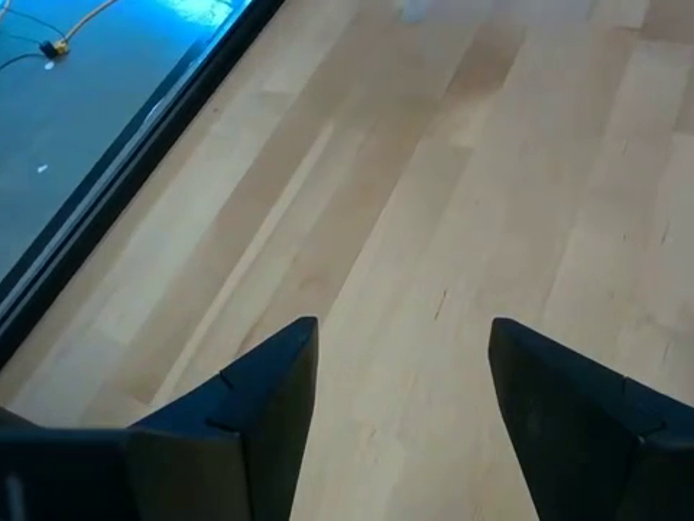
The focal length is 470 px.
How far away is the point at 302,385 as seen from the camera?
0.09 meters

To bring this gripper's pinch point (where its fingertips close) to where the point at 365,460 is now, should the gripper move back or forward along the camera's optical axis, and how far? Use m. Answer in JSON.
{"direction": "forward", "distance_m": 0.186}

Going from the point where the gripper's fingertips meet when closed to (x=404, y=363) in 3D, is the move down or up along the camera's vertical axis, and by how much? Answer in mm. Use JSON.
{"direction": "down", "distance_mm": 51}

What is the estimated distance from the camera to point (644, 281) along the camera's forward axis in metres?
0.31

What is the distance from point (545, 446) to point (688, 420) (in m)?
0.03

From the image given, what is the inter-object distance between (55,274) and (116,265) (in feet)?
0.18

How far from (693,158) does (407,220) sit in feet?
0.72

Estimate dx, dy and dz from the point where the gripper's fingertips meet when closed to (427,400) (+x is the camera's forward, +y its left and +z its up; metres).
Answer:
(0.195, -0.039, -0.071)

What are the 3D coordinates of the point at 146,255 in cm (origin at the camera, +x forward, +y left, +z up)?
(42.2, 17.8, 0.4)

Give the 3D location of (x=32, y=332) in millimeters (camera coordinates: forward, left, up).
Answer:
(411, 273, -62)

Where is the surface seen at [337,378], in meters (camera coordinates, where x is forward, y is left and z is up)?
(0.326, 0.006, -0.082)

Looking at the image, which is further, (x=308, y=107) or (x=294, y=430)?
(x=308, y=107)

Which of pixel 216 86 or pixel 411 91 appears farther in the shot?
pixel 216 86

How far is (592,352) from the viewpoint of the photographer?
293 millimetres

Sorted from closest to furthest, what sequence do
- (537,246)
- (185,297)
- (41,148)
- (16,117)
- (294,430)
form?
(294,430), (537,246), (185,297), (41,148), (16,117)

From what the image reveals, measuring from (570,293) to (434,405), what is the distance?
121mm

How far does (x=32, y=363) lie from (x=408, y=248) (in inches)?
12.86

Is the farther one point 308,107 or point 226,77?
point 226,77

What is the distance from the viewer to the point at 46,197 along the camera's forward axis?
1896mm

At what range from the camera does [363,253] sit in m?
0.37

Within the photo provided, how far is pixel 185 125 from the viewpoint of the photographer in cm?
49.3

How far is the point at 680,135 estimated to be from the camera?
352 mm

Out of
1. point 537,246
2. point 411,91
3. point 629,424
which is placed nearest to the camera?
point 629,424

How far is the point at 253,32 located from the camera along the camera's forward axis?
0.54 m

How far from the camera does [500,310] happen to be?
0.32 meters

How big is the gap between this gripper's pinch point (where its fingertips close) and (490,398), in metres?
0.21

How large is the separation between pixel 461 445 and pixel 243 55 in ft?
1.52
